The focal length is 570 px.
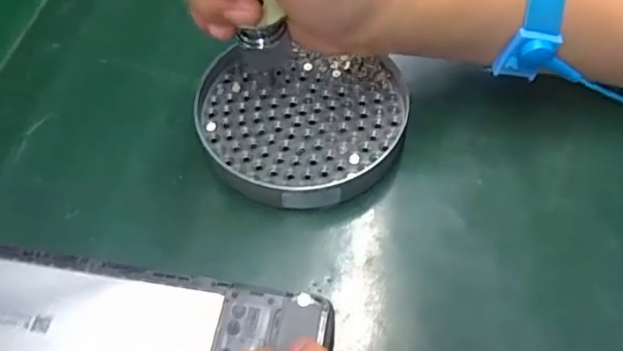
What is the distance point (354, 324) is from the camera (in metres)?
0.263

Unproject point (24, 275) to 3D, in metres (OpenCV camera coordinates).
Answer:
(-0.128, 0.045, 0.253)

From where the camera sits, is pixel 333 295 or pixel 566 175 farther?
pixel 566 175

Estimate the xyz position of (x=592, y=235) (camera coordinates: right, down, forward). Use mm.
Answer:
(138, 29, 278)

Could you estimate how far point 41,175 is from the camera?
0.309 m

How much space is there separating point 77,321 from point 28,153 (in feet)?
0.393

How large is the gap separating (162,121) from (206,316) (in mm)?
135

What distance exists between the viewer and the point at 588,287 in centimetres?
26.3

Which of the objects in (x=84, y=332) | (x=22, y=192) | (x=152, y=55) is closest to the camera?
(x=84, y=332)

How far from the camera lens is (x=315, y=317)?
0.780 feet

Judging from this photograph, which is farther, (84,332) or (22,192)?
(22,192)

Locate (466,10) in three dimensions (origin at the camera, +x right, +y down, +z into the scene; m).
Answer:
(0.074, -0.079, 0.271)

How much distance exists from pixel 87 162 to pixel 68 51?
8.6cm

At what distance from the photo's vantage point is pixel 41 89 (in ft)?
1.118

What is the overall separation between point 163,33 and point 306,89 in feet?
0.331

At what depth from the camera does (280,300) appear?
241mm

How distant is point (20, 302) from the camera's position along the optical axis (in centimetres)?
24.6

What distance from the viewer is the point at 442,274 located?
274 millimetres

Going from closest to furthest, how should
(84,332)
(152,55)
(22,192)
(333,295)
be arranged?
(84,332)
(333,295)
(22,192)
(152,55)

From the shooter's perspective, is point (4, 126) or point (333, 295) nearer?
point (333, 295)

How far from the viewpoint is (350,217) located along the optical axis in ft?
0.955

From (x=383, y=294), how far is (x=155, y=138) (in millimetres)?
157
